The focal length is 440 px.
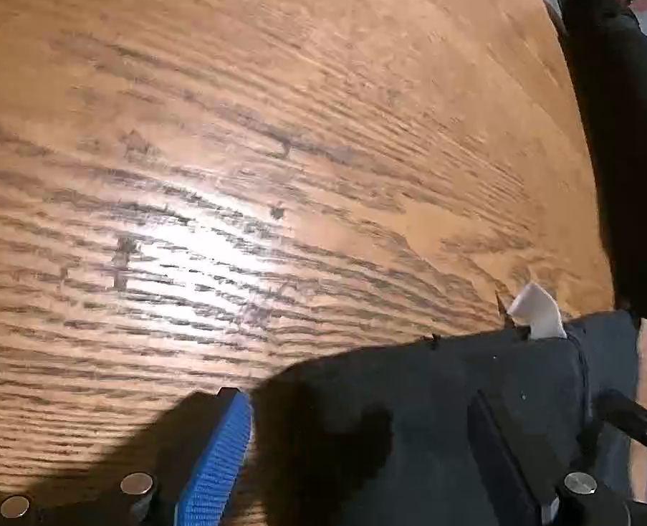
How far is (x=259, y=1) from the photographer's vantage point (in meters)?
0.148

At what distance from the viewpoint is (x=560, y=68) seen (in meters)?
0.376

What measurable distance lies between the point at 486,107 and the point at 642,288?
31.0cm

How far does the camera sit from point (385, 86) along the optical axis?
18.8 cm

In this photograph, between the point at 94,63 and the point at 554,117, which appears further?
the point at 554,117

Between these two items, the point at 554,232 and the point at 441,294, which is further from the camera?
the point at 554,232

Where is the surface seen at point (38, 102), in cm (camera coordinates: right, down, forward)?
(-7.9, -4.5, 9.8)

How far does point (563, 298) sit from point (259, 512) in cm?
26.2

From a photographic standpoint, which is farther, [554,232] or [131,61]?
[554,232]

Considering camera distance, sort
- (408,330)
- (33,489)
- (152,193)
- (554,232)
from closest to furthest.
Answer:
(33,489), (152,193), (408,330), (554,232)

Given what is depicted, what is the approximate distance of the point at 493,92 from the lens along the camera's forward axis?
0.846ft

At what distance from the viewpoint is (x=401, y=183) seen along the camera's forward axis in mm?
186

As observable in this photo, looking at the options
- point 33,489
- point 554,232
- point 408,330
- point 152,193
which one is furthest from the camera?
point 554,232

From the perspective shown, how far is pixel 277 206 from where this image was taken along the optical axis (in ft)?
0.476

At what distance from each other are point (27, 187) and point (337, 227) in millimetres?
105

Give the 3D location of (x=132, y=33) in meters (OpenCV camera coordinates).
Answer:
(-0.061, -0.072, 0.116)

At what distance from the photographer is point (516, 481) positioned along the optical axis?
7.8cm

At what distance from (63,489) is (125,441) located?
23mm

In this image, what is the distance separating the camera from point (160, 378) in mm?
114

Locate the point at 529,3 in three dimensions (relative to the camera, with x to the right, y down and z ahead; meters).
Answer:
(0.202, -0.265, 0.355)

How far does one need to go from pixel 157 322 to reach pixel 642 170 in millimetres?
473

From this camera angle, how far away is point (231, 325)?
0.425 ft

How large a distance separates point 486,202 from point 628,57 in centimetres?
34.2
